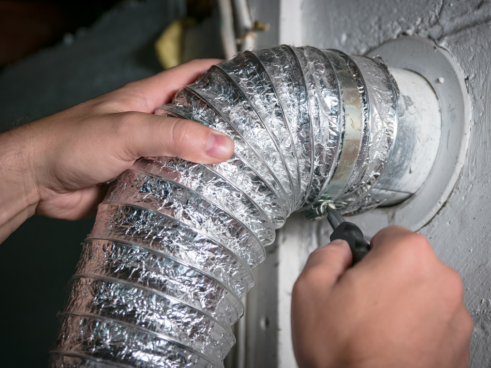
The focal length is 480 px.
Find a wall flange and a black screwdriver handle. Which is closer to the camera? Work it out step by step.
Wall flange: pixel (450, 133), depth ≈ 36.8 cm
Black screwdriver handle: pixel (352, 240), depth ≈ 31.5 cm
Depths: 31.5 < 36.8
Answer: black screwdriver handle
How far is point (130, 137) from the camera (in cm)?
32.4
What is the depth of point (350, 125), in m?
0.328
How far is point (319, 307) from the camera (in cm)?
27.7
